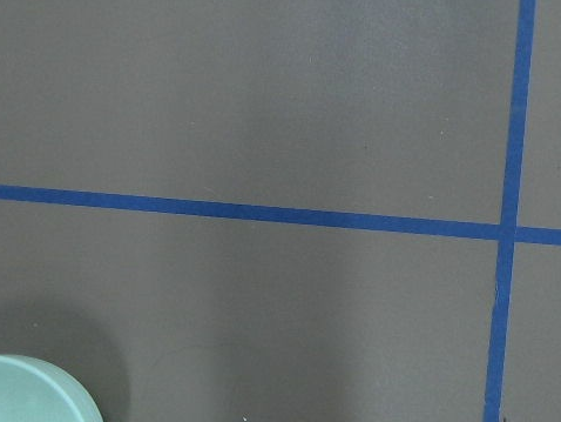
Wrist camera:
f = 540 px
Prompt: Tell me how far into the scene the spot at (468, 409) sits, measured from the camera. Roughly is fine.
Response: Around 34 centimeters.

Prompt: If I'm looking through this camera, how far away is the spot at (301, 206)? Roughly is fine.
Response: Around 36 centimeters.

Prompt: Range to the spot at (506, 145)? Roughly is fine.
Response: Around 34 centimeters.

